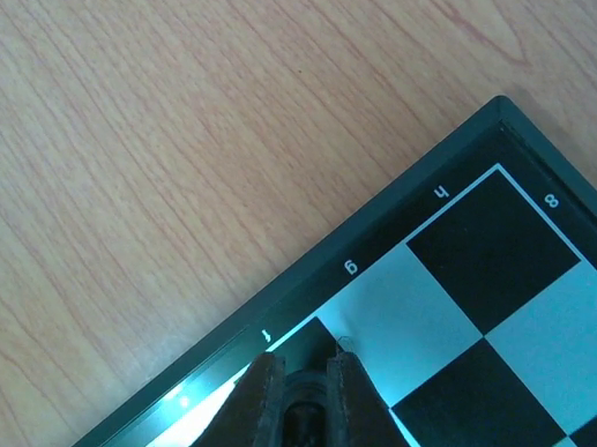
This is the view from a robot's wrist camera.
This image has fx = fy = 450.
Prompt: Camera distance of the spot at [174, 72] (centimetres)?
Response: about 16 centimetres

Prompt: Depth-wise, the spot at [559, 126] or the spot at [286, 399]: which comes first?
Response: the spot at [286, 399]

Prompt: What's the camera's distance to the spot at [472, 8] (centimetres)?
Response: about 14 centimetres

Prompt: What's farther from the viewpoint: the spot at [353, 155] or the spot at [418, 317]?
Response: the spot at [353, 155]

Prompt: Need depth of the spot at [194, 173] from the camera. (in centimetres)
Response: about 15 centimetres

Prompt: What is the direct line distance between the spot at [353, 155] and the spot at [418, 317] (centimetres)?
Response: about 5 centimetres

